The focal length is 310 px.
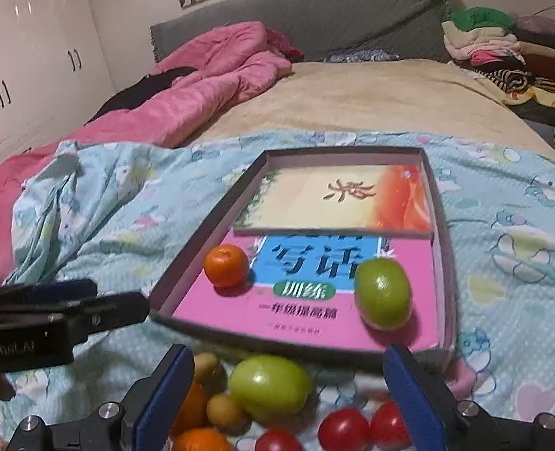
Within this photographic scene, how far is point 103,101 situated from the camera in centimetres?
234.8

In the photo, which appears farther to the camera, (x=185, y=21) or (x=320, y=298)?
(x=185, y=21)

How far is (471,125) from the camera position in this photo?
51.4cm

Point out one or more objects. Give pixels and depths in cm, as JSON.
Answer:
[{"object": "shallow grey box tray", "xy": [442, 266], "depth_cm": 20.9}, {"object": "yellow-orange book", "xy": [343, 196], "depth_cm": 32.7}, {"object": "pink workbook", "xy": [308, 316], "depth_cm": 21.7}, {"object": "pink duvet", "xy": [194, 87], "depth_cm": 83.7}]

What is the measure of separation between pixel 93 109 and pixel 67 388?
2811 mm

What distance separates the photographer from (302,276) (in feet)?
0.83

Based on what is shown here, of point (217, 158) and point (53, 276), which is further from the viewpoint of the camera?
point (217, 158)

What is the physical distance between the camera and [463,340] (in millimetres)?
171

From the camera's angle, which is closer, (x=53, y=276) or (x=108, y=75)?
(x=53, y=276)

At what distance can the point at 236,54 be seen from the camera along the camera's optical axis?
4.717ft

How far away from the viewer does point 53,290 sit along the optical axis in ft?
0.57

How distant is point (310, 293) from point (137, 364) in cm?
14.9

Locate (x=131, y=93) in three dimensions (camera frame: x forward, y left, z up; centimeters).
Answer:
(135.0, 75.5, 70.7)

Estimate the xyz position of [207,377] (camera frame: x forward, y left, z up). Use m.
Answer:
(0.188, 0.050, -0.104)

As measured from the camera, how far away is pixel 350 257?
0.26 m

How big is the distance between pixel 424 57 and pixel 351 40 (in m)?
0.47

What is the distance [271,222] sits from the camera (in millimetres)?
316

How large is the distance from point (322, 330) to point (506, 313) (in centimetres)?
14.7
